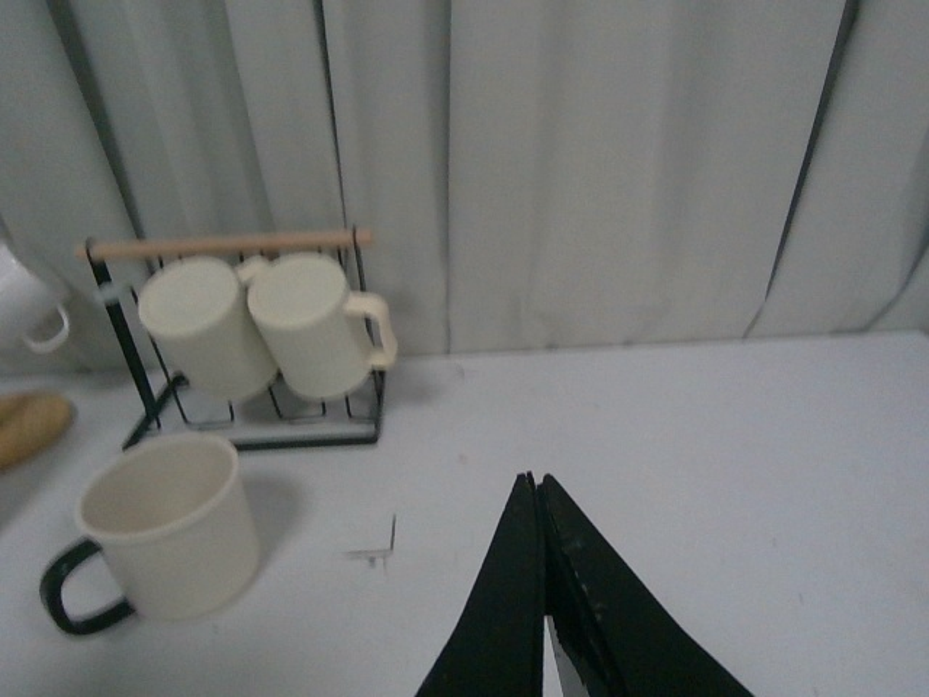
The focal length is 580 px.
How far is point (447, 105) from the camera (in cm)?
49.2
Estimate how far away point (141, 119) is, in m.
0.484
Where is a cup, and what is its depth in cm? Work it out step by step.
Location: (176, 569)
Opposite edges: (130, 449), (157, 619)
Apparent size = √((157 - 130)² + (619 - 449)²) = 172 px
True size ≈ 10.9 cm
Depth = focal length · true size / apparent size = 580 · 10.9 / 172 = 36.8 cm
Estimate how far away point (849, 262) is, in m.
0.598
